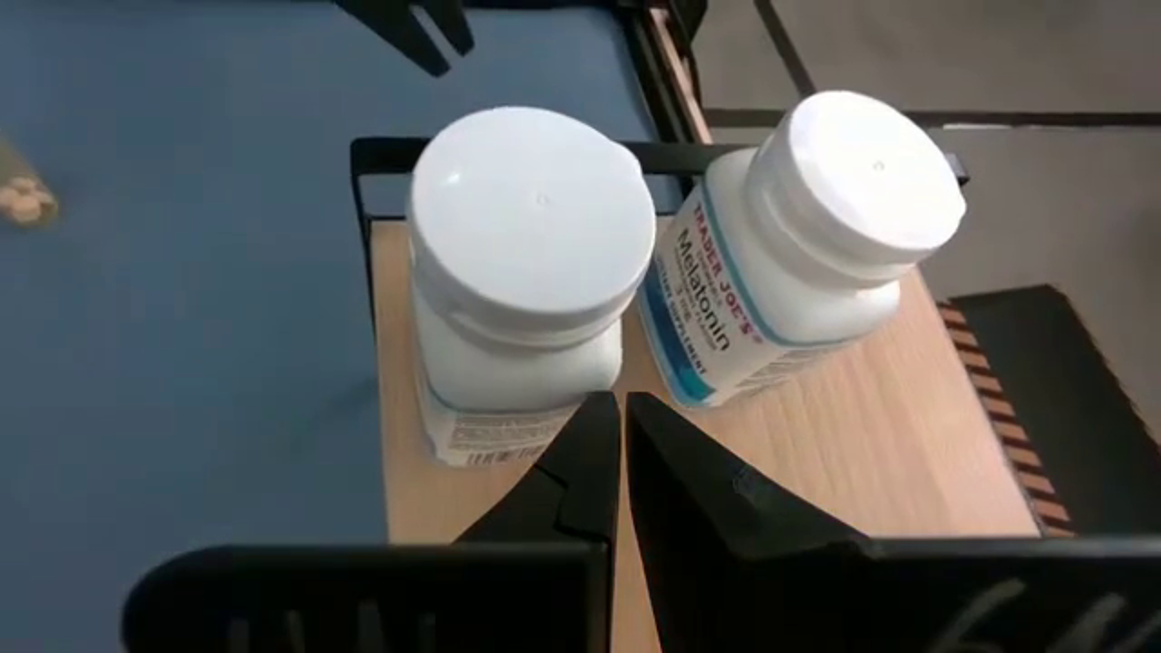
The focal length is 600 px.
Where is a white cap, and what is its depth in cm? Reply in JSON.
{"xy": [530, 205], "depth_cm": 9.0}
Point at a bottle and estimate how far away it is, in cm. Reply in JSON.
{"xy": [820, 209], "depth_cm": 10.9}
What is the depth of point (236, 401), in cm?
28.8
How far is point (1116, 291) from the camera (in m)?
1.744
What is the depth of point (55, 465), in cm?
25.9
